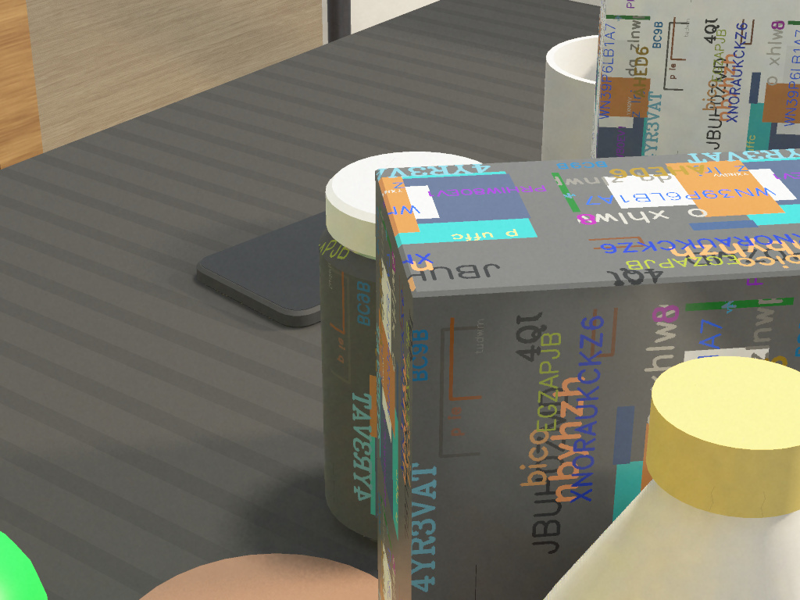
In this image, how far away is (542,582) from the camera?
0.321m

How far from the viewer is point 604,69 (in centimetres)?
44.5

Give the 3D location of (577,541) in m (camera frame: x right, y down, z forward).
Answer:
(0.037, 0.050, 0.317)

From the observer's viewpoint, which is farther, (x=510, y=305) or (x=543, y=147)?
(x=543, y=147)

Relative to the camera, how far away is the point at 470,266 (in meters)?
0.296

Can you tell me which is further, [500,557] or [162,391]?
[162,391]

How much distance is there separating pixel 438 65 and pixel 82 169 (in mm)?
254

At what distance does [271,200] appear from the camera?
29.87 inches

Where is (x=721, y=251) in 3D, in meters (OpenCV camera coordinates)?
(0.064, -0.010, 0.302)

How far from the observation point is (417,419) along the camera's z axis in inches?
11.76

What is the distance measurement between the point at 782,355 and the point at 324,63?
67.6 cm

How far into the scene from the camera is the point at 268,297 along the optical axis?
647 mm

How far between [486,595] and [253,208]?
452 millimetres

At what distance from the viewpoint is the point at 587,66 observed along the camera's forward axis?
0.699 metres

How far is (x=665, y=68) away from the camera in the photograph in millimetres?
443

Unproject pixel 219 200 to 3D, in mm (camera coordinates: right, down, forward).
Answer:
(-90, -50, 759)

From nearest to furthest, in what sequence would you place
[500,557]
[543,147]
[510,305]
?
[510,305] < [500,557] < [543,147]

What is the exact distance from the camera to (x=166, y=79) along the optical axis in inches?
139.22

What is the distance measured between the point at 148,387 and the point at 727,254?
1.114 feet

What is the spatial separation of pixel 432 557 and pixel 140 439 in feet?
0.880

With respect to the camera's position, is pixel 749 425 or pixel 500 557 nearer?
pixel 749 425

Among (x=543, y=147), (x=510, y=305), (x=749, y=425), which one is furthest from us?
(x=543, y=147)

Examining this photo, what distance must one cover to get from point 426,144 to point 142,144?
0.506 ft
